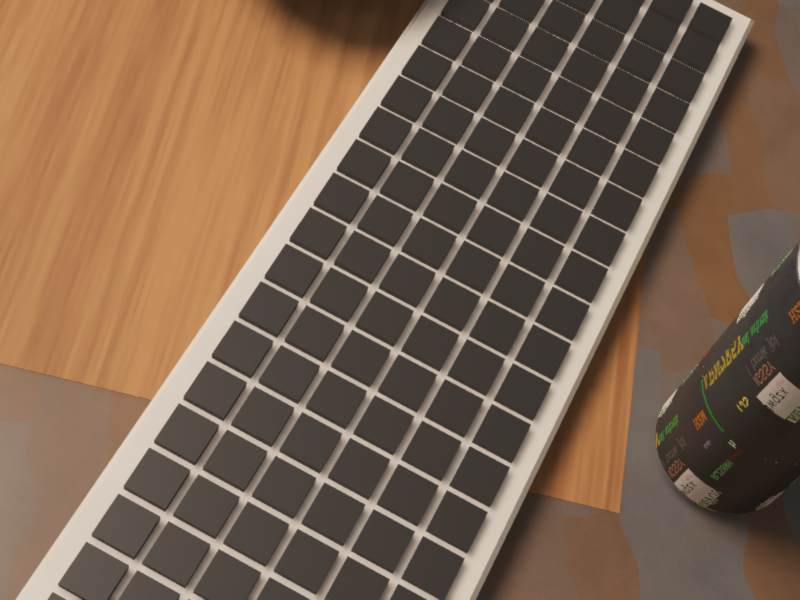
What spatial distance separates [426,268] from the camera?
505 millimetres

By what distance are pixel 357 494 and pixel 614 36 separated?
24.0cm

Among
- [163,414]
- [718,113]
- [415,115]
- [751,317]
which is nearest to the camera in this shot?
[751,317]

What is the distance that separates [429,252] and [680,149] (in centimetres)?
12.4

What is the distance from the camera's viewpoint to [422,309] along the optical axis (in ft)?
1.639

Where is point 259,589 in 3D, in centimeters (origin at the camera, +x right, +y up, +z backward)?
(-4.6, -9.4, -43.8)

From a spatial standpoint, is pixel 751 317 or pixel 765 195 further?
pixel 765 195

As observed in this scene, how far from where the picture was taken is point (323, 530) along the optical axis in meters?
0.448

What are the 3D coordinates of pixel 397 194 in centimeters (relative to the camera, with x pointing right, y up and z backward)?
(-0.1, 4.1, -51.9)

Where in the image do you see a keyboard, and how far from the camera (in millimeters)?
(410, 315), 494 millimeters

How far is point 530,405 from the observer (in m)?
0.484

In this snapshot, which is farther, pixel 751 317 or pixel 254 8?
pixel 254 8

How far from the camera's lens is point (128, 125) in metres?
0.533

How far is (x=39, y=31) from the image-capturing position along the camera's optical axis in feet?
1.798

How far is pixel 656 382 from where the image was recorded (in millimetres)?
518

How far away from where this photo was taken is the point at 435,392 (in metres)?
0.484

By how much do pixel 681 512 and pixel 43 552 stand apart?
0.227 m

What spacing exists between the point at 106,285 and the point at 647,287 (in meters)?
0.212
